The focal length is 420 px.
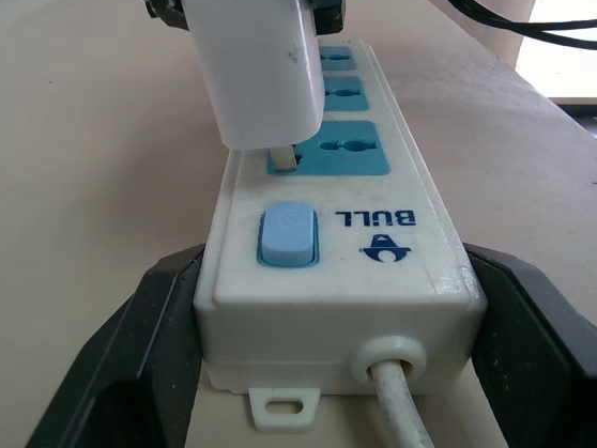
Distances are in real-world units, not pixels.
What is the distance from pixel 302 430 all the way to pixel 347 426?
0.01 metres

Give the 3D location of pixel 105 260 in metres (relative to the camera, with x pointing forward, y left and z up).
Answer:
(0.137, 0.064, -0.012)

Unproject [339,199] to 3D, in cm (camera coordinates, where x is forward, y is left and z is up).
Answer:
(10.6, -1.0, 0.6)

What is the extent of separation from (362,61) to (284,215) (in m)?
0.12

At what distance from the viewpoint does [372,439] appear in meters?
0.10

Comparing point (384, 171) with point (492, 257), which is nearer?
point (492, 257)

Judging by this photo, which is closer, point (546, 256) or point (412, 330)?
point (412, 330)

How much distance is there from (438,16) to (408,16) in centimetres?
2.8

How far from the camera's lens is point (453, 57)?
0.30 meters

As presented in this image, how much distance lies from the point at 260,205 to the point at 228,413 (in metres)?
0.05

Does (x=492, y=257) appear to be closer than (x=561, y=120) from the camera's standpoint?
Yes

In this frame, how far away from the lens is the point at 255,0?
7.9 cm

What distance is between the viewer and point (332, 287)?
8.4 cm

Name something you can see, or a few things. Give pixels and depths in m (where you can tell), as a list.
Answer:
- cord [401, 419]
- switch [289, 235]: 0.091 m
- socket [342, 149]: 0.127 m
- charger [257, 59]: 0.086 m

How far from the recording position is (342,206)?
0.342 ft

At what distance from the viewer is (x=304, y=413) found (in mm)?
95

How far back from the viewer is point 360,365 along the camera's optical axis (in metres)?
0.09

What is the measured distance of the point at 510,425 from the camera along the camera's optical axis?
74mm
